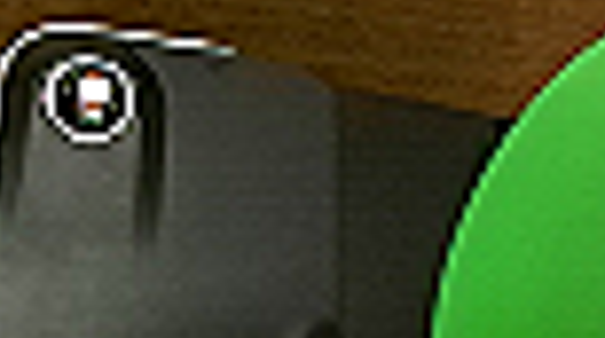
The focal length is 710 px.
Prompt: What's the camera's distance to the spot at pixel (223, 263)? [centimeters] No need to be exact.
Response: 46cm

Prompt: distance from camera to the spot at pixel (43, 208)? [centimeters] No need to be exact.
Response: 44cm

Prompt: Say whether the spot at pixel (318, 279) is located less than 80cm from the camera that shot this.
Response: yes

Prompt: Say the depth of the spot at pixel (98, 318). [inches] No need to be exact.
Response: 17in

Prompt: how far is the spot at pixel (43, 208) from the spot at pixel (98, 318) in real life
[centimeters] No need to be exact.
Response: 7cm

